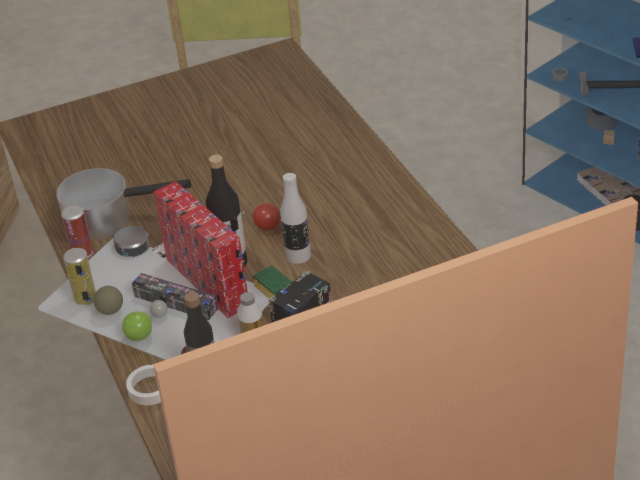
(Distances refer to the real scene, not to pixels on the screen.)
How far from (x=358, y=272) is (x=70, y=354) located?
1392 mm

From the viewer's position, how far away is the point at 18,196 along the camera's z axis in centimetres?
487.9

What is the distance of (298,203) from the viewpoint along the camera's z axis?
3.10m

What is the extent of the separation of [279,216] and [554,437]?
90.8 centimetres

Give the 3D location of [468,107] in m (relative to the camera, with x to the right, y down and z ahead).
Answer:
(0.557, -0.497, 5.103)

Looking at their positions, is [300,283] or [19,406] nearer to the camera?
[300,283]

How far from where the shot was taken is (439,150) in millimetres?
4901

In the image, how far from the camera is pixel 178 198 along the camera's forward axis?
3079 millimetres

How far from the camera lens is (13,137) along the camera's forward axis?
3702 mm

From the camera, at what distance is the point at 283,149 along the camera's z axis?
3560 mm

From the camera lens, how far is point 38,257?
15.078ft

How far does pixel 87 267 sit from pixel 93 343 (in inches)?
47.52

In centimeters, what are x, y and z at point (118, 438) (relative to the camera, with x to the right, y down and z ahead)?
(-58.0, 57.1, 391.4)

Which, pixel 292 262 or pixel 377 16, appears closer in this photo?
pixel 292 262

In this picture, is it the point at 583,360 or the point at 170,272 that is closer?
the point at 583,360

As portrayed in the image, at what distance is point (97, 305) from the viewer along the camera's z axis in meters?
3.06

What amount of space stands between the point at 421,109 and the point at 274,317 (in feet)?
7.43
